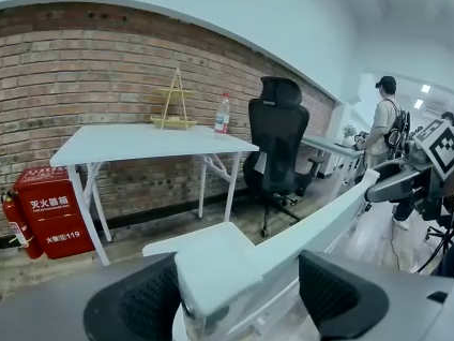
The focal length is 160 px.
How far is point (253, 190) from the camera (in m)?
1.314
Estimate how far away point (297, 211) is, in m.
1.720
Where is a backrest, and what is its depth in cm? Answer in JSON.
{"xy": [278, 121], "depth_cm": 101.5}
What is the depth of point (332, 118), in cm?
257.3
